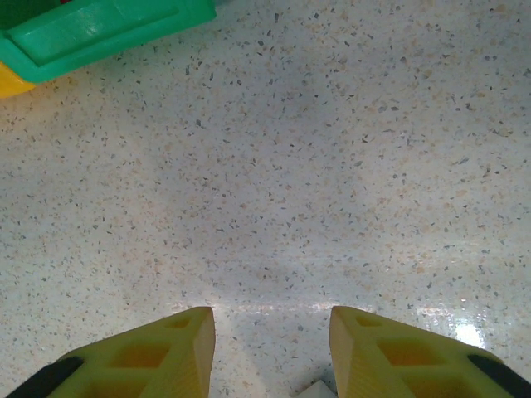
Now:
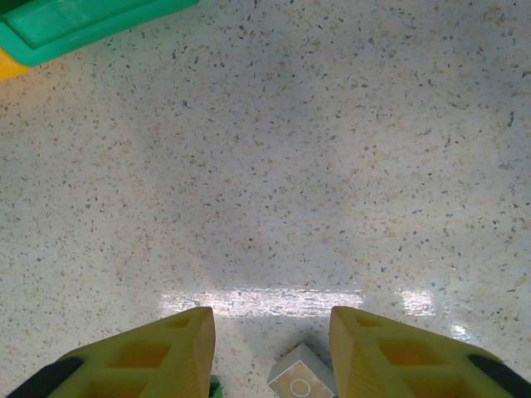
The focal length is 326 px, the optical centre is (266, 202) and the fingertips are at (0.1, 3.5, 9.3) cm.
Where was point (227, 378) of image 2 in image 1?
out of view
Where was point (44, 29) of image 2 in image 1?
[51, 45]
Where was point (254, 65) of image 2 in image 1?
[273, 83]
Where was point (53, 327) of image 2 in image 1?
[58, 348]
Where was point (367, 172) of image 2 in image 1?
[395, 201]
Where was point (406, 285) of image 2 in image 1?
[434, 325]
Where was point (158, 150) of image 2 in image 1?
[169, 171]
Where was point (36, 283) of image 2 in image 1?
[41, 303]
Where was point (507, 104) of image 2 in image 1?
out of view
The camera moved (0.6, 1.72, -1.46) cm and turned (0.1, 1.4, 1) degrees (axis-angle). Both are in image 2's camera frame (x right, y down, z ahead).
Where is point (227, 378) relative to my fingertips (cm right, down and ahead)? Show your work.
Same point in image 1: out of view, so can't triangulate
Estimated depth ~ 24.3 cm
Right of the camera ~ -2.9 cm
Down from the camera ~ 13.3 cm
From the fingertips = (right, down, depth) - fingertips = (-2.9, 13.3, 24.3) - (0.1, 3.5, 9.3) = (-3.0, 9.8, 15.0) cm
Is that point where the fingertips would close? no
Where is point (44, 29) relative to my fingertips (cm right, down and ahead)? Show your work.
Same point in image 1: (51, 45)
Lens distortion: small
Without the rotation = (51, 45) rotated by (-0.1, -1.4, -1) degrees = (37, 47)
Parallax in y = 47 - 29 = 18 px
Pixels from centre = 47 - 202 = -155 px
Depth = (focal length * move down - pixels from centre * move ahead) / parallax = (326 * 1.72 - (-155) * (-1.46)) / 18 = (560.72 - 226.3) / 18 = 334.42 / 18 = 18.6 cm
Right of the camera ~ -12.9 cm
Down from the camera ~ -10.0 cm
From the fingertips = (right, down, depth) - fingertips = (-12.9, -10.0, 18.6) - (0.1, 3.5, 9.3) = (-13.0, -13.5, 9.3) cm
Is that point where the fingertips would close? no
